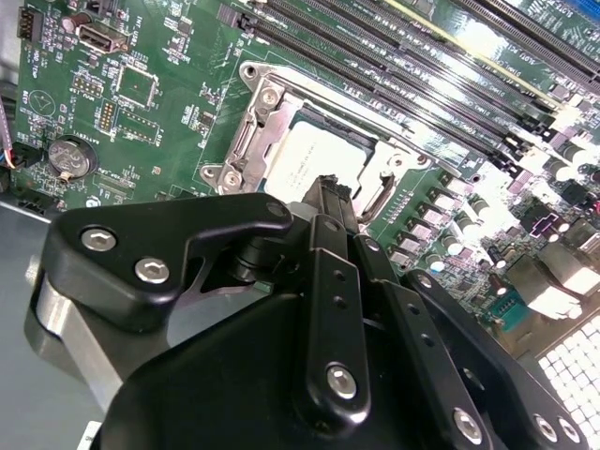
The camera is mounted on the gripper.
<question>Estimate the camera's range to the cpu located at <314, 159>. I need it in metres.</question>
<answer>0.180 metres</answer>
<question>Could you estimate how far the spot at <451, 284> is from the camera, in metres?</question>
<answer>0.232 metres</answer>
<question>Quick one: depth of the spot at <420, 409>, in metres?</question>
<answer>0.070 metres</answer>
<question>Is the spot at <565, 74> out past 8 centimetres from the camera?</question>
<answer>Yep</answer>
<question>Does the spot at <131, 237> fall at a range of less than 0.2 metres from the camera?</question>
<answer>Yep</answer>
